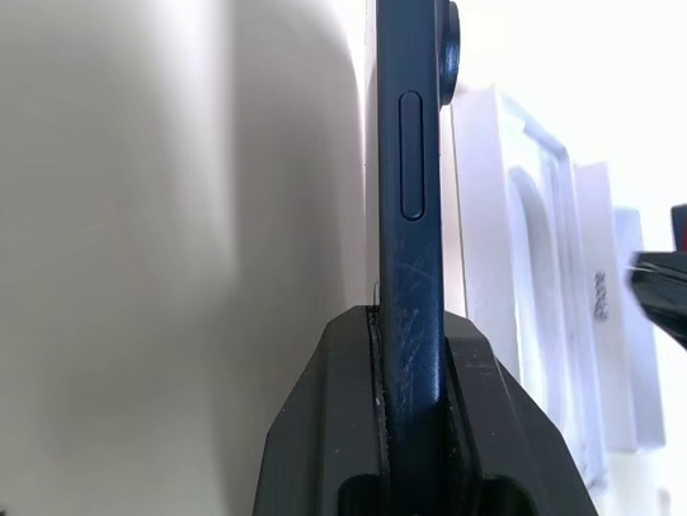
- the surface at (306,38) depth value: 14 cm
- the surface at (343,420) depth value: 6 cm
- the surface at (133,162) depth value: 9 cm
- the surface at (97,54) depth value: 9 cm
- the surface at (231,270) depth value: 10 cm
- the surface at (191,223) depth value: 10 cm
